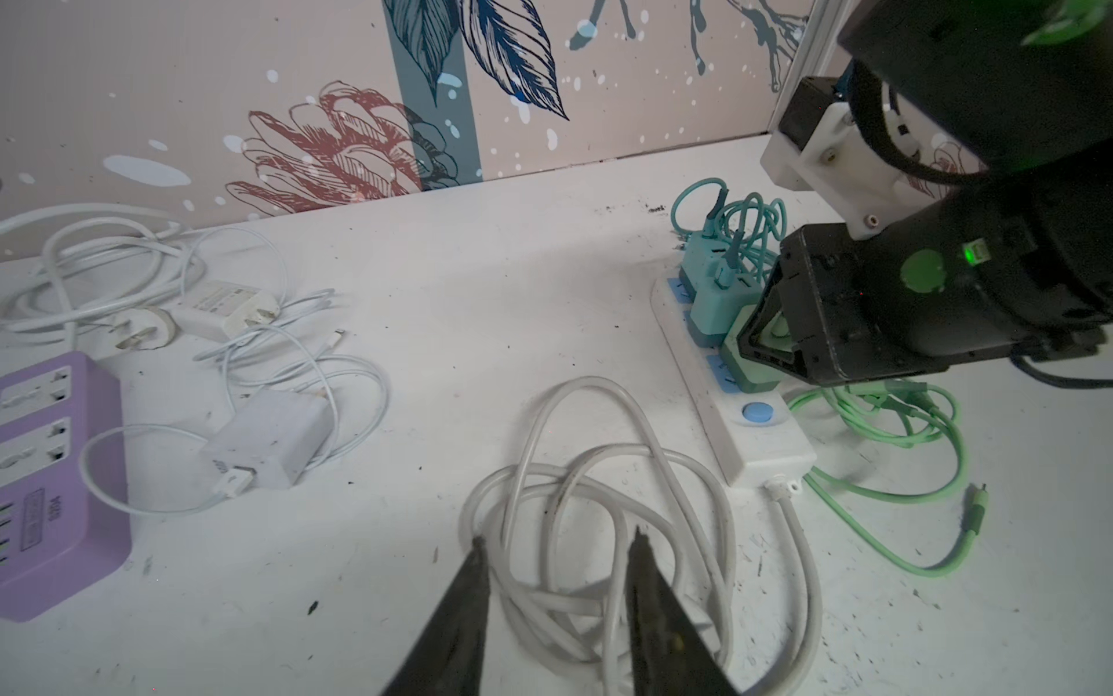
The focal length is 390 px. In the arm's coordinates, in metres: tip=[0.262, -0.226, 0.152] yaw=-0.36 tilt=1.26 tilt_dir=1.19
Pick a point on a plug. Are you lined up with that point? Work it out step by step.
Plug: pixel (145, 327)
Spot straight below the gripper: (538, 669)
Error right in the image ≈ -0.315 m
Error up in the image ≈ 0.200 m
Image right, in the arm's axes = (cos(yaw), sin(yaw)) = (cos(-0.36), sin(-0.36)) = (0.936, -0.352)
Image up, in the arm's axes = (-sin(yaw), cos(yaw)) = (0.352, 0.936)
Move = error right * image right + error up * image up = -0.315 * (0.936, -0.352) + 0.200 * (0.352, 0.936) = (-0.224, 0.298) m
Goal = tip + move = (0.262, -0.226) + (-0.224, 0.298) = (0.038, 0.072) m
Distance to move = sqrt((-0.224)^2 + 0.298^2) = 0.373 m
Lined up (within 0.02 m)? 0.373 >= 0.02, so no
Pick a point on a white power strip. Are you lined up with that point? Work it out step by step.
White power strip: pixel (759, 450)
Spot straight below the gripper: (538, 669)
Error right in the image ≈ 0.139 m
Error up in the image ≈ 0.097 m
Image right, in the arm's axes = (cos(yaw), sin(yaw)) = (cos(-0.36), sin(-0.36)) = (0.936, -0.352)
Image up, in the arm's axes = (-sin(yaw), cos(yaw)) = (0.352, 0.936)
Move = error right * image right + error up * image up = 0.139 * (0.936, -0.352) + 0.097 * (0.352, 0.936) = (0.164, 0.042) m
Goal = tip + move = (0.262, -0.226) + (0.164, 0.042) = (0.426, -0.184) m
Distance to move = sqrt(0.164^2 + 0.042^2) = 0.169 m
Lined up (within 0.02 m)? 0.169 >= 0.02, so no
